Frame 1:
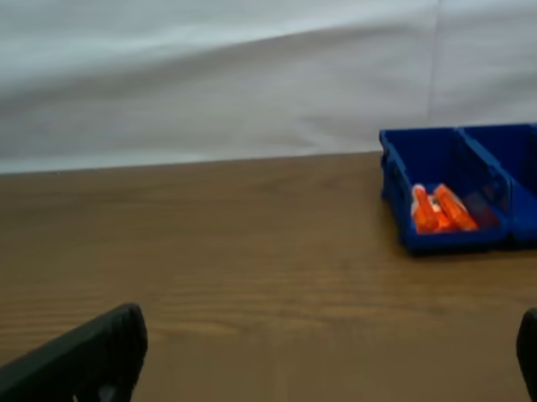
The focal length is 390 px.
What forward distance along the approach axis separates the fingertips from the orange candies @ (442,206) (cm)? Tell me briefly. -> 31.0 centimetres from the fingertips.
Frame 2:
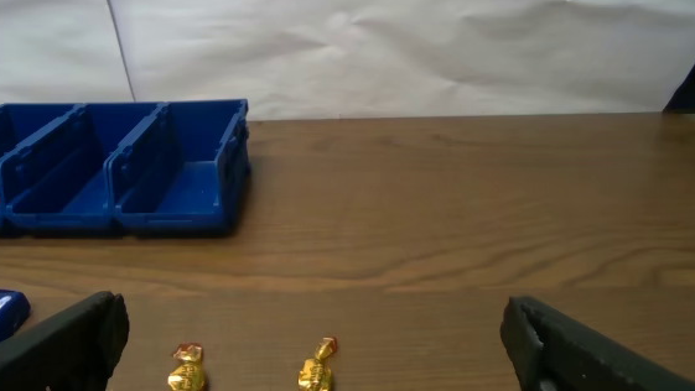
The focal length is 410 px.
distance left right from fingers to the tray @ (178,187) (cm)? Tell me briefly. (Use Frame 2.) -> 16.3 centimetres left to line up with the tray @ (178,187).
